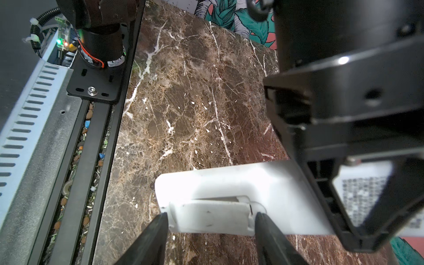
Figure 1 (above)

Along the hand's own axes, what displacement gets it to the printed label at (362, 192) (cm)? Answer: Right by 8.3 cm, up by 2.7 cm, back by 0.4 cm.
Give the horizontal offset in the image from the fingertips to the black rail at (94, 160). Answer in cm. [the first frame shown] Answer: Left by 17.3 cm.
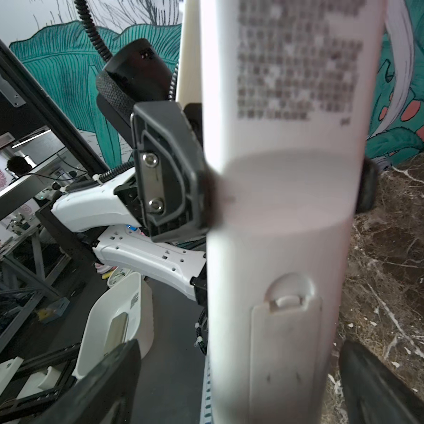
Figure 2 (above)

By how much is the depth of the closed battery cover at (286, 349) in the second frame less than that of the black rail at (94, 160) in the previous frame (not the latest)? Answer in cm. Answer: 14.4 cm.
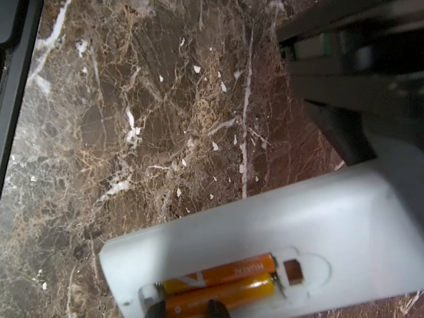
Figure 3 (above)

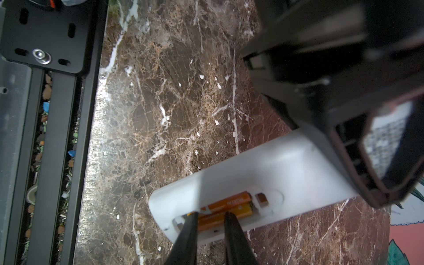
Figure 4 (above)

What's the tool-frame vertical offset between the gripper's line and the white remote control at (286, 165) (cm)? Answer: Up by 4.0 cm.
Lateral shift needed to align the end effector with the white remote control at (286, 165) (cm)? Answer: Right by 4.1 cm.
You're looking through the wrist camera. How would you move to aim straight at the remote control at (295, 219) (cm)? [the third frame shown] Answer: Right by 3.8 cm, up by 3.6 cm.
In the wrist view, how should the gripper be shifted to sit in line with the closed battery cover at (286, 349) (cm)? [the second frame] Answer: Right by 1.7 cm, up by 1.6 cm.
